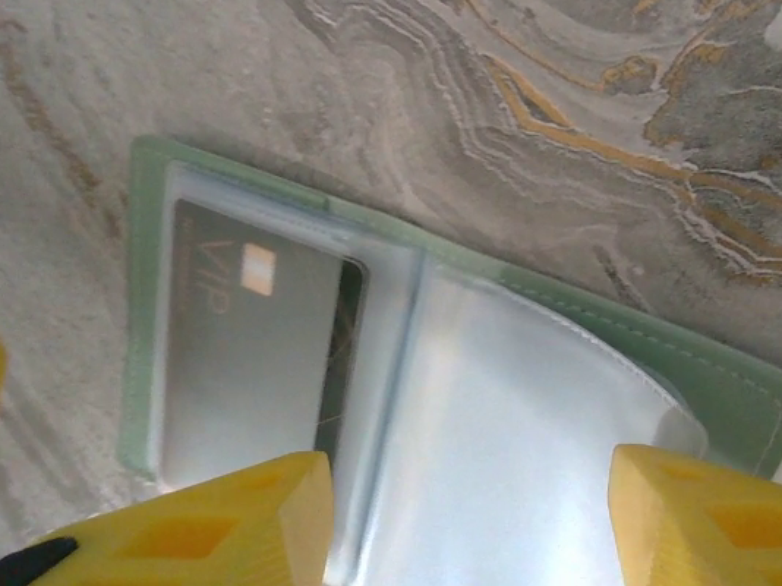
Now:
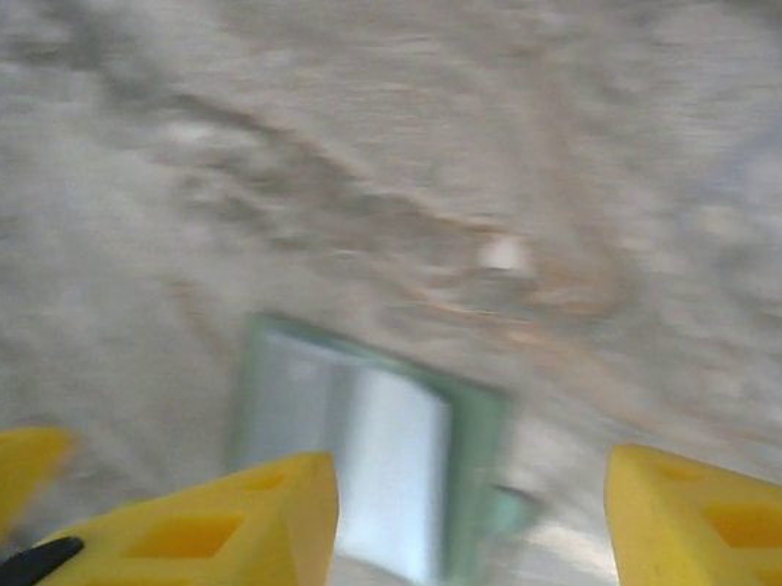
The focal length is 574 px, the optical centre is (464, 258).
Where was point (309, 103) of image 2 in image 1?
out of view
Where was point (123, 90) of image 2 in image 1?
out of view
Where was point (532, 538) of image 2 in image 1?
out of view
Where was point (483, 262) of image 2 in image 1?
[769, 33]
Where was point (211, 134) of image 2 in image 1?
out of view
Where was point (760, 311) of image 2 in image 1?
out of view
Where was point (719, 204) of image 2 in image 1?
out of view
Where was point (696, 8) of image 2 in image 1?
out of view
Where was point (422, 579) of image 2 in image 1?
out of view
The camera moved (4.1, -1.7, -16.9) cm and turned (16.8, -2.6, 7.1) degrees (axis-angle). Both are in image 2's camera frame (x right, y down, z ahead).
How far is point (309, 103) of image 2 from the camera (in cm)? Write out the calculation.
Same point in image 1: out of view, so can't triangulate
Depth by eye ≈ 31.2 cm
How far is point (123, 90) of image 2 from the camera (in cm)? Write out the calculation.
Same point in image 1: out of view, so can't triangulate
Depth by eye ≈ 38.1 cm
